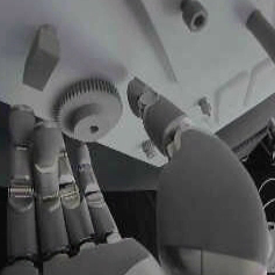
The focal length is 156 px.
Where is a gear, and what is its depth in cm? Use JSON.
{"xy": [88, 104], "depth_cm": 12.0}
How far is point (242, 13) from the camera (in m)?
0.08
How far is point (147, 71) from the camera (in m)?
0.13
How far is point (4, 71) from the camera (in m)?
0.09
